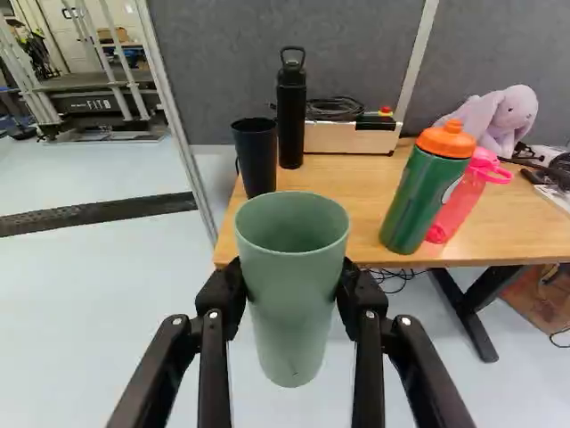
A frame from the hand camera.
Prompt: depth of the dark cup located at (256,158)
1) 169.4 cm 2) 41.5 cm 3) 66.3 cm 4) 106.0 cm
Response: 2

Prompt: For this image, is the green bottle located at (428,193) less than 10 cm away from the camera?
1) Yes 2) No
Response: 2

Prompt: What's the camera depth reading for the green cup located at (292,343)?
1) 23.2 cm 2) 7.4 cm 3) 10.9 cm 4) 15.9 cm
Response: 4

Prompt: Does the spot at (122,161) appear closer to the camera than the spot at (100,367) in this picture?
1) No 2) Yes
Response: 1

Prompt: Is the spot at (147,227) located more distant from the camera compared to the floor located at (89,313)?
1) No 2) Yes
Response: 2

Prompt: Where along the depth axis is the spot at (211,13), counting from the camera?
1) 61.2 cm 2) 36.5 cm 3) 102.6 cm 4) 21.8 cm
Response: 1

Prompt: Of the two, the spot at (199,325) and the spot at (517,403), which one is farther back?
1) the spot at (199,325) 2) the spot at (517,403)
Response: 2

